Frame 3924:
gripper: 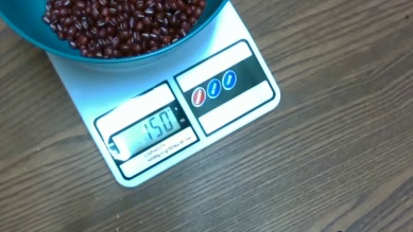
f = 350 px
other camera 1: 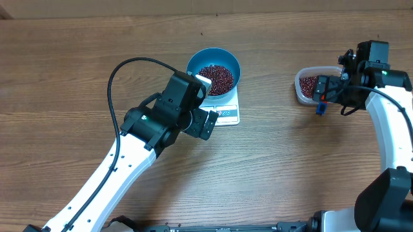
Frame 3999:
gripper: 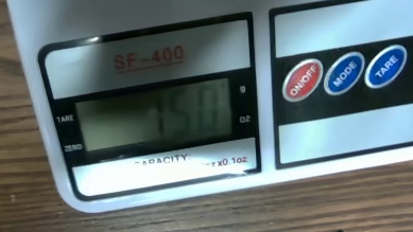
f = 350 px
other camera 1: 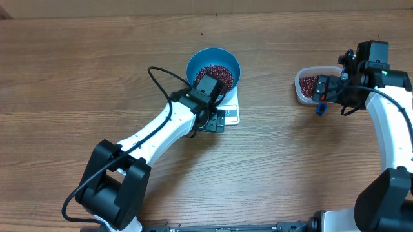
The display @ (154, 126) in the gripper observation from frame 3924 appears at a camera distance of 27.3 cm.
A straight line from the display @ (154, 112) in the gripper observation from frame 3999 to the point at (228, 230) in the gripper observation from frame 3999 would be 6.5 cm long.
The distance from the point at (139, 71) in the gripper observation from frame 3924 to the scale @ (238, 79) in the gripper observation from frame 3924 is 8.0 cm.
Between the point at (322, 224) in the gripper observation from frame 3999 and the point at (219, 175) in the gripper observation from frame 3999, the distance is 5.9 cm.
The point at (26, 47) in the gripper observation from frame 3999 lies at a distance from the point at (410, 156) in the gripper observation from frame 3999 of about 14.1 cm.
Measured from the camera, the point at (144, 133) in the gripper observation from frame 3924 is 27.1 cm away.
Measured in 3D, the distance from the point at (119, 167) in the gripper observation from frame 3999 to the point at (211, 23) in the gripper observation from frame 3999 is 5.7 cm.
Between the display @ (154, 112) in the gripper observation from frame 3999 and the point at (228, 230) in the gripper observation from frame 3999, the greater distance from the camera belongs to the point at (228, 230) in the gripper observation from frame 3999.
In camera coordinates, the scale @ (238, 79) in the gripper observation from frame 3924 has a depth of 28.8 cm.
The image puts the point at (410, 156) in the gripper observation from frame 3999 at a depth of 13.9 cm.
